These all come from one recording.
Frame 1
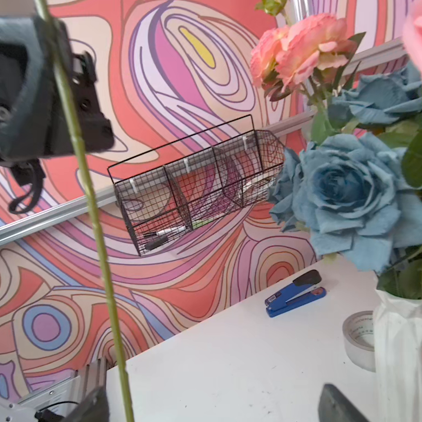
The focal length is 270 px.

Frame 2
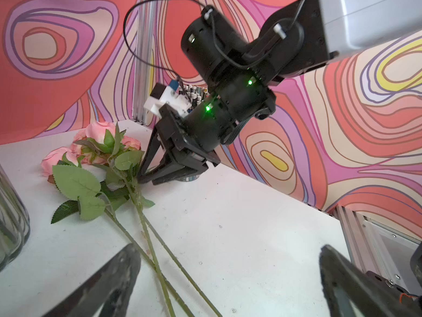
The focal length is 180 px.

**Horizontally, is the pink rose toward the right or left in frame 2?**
left

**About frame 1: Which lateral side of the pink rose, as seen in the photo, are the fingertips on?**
left

